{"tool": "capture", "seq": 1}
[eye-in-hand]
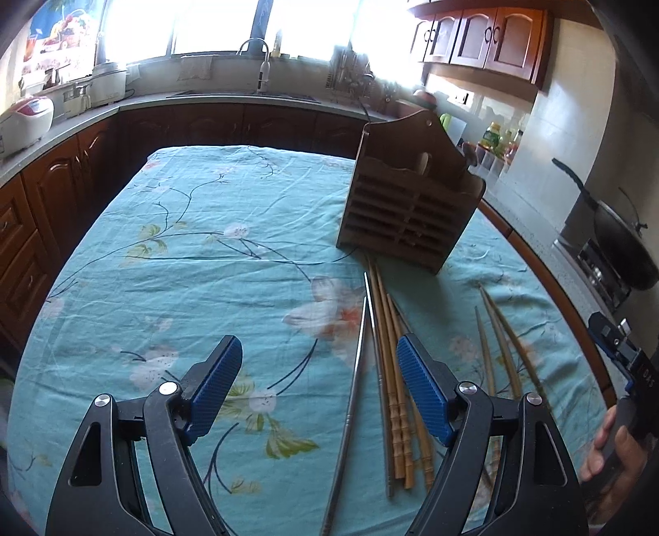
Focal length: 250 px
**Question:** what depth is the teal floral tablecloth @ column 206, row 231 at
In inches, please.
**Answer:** 10.7

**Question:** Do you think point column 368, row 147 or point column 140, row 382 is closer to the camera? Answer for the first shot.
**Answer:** point column 140, row 382

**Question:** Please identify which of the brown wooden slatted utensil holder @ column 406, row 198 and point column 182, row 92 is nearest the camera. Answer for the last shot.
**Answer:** brown wooden slatted utensil holder @ column 406, row 198

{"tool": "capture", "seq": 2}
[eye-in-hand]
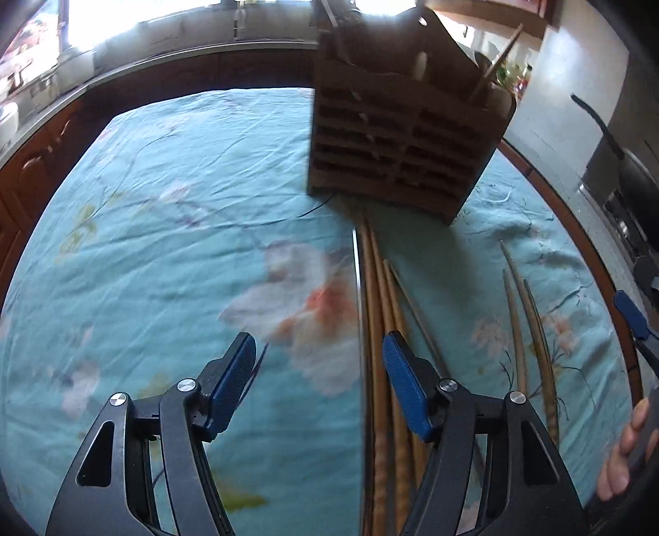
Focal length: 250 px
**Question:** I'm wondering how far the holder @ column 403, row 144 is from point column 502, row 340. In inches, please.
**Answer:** 6.4

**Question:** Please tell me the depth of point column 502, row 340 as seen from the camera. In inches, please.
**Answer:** 5.9

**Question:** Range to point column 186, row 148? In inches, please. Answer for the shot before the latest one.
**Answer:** 17.9

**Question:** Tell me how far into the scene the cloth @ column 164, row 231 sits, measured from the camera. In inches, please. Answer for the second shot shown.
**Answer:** 6.7

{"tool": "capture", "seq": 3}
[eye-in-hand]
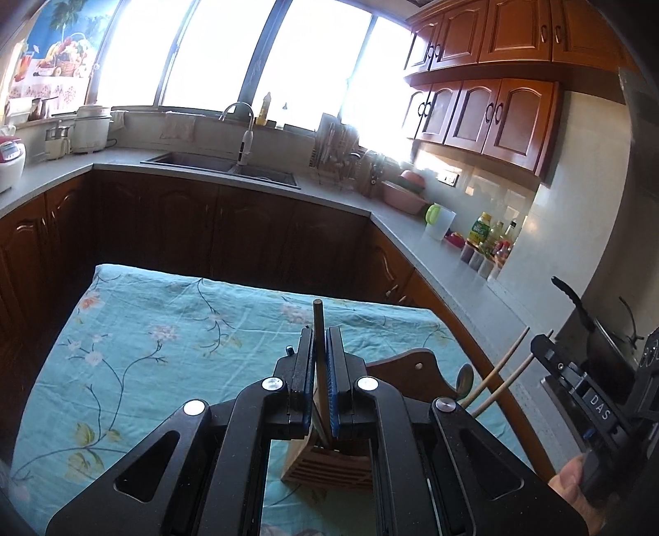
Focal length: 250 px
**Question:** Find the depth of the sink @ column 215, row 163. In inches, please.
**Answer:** 49.7

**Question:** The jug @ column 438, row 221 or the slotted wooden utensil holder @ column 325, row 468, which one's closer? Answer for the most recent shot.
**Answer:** slotted wooden utensil holder

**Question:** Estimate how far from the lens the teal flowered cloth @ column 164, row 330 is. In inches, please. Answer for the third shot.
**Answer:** 12.7

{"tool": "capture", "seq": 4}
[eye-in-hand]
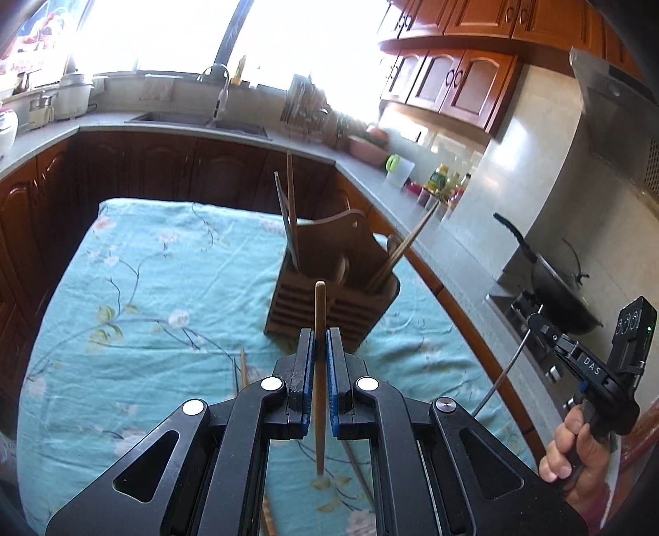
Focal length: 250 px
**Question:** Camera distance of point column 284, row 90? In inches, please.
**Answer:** 54.4

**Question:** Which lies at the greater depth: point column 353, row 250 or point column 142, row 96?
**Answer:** point column 142, row 96

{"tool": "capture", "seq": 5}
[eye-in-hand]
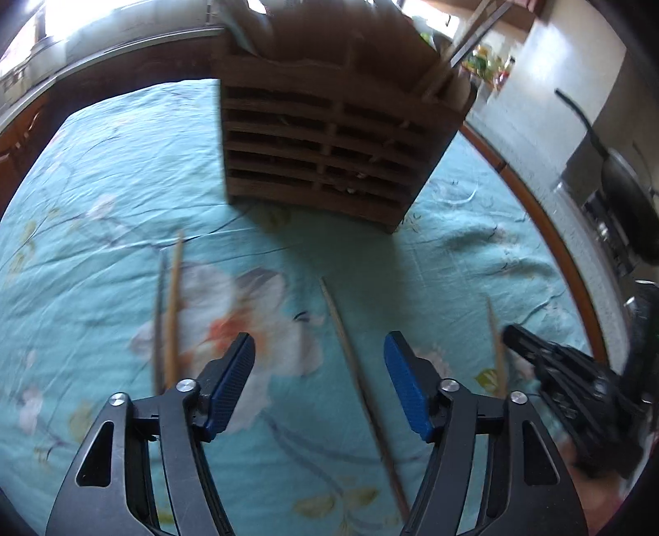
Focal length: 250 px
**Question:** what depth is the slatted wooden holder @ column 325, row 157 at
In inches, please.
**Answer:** 5.8

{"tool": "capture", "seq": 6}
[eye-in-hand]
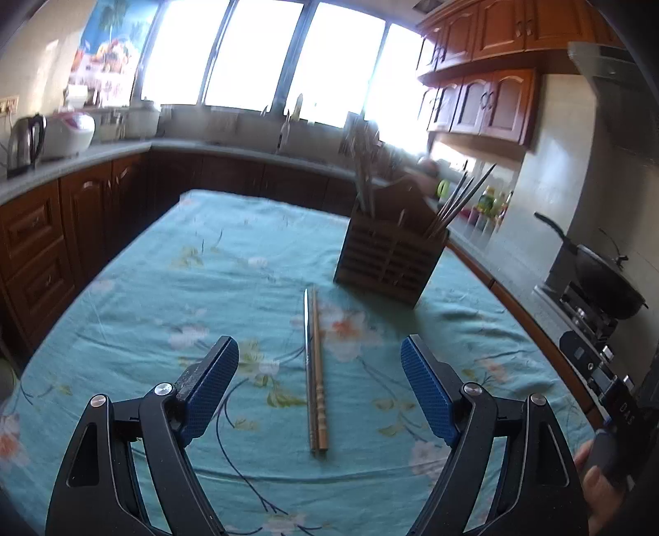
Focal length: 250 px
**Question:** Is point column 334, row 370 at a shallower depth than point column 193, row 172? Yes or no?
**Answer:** yes

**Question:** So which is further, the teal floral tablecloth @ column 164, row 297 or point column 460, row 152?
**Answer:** point column 460, row 152

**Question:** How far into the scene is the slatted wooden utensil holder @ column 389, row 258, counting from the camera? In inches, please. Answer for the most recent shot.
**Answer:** 14.1

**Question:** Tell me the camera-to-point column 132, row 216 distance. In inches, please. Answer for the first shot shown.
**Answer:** 10.6

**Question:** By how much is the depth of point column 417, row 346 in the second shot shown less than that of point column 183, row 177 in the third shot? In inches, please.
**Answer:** 31.0

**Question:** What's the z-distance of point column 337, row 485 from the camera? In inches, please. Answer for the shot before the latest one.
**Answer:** 3.9

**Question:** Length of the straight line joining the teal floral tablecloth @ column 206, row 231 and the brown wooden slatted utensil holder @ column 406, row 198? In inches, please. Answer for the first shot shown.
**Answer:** 8.8

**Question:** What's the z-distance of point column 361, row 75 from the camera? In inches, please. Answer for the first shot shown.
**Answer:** 46.4

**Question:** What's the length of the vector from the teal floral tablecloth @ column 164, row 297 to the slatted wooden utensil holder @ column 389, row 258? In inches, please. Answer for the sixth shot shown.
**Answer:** 11.9

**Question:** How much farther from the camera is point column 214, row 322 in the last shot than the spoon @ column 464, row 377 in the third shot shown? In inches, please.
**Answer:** 2.0

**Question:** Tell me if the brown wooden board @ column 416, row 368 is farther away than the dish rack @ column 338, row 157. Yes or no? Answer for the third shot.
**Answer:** no

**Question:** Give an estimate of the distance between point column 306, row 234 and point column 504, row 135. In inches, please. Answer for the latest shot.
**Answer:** 40.2

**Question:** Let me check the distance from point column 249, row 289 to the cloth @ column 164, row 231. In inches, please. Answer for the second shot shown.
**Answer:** 3.5

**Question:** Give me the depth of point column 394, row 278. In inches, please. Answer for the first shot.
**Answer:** 11.0

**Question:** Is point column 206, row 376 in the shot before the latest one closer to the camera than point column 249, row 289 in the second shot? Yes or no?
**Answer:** yes

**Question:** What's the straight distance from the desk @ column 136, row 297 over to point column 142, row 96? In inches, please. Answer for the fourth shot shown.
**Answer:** 63.8

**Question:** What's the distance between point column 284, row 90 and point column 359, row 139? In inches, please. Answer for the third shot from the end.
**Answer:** 24.4

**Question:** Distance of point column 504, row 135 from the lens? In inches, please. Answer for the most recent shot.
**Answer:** 30.4

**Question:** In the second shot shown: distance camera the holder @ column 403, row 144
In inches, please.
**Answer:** 6.3

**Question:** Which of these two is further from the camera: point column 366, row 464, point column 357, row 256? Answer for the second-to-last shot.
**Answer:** point column 357, row 256

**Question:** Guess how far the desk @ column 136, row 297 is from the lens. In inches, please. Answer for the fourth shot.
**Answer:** 11.5

